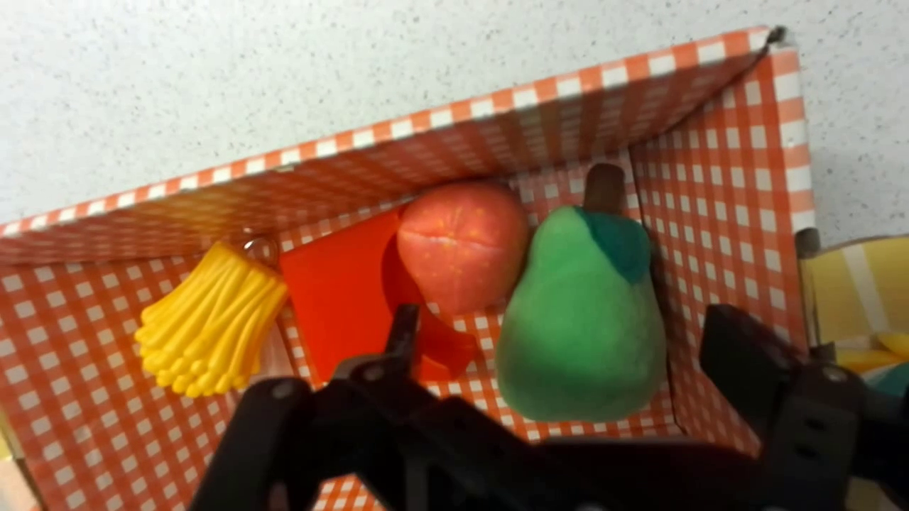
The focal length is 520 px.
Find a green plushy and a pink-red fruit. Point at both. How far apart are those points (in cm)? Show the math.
Green plushy: at (583, 334), depth ≈ 17.6 cm
Pink-red fruit: at (462, 245), depth ≈ 18.7 cm
Difference in the image plane ≈ 5.1 cm
Depth difference = 18.7 − 17.6 = 1.1 cm
Straight-line distance = √(difference in the image plane² + depth difference²) = √(5.1² + 1.1²) = 5.2 cm
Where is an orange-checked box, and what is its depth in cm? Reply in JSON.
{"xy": [468, 109], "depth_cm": 12.5}
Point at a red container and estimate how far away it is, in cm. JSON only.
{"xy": [340, 299], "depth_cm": 21.9}
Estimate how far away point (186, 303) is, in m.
0.228
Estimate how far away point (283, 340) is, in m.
0.262
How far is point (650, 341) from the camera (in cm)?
18.0
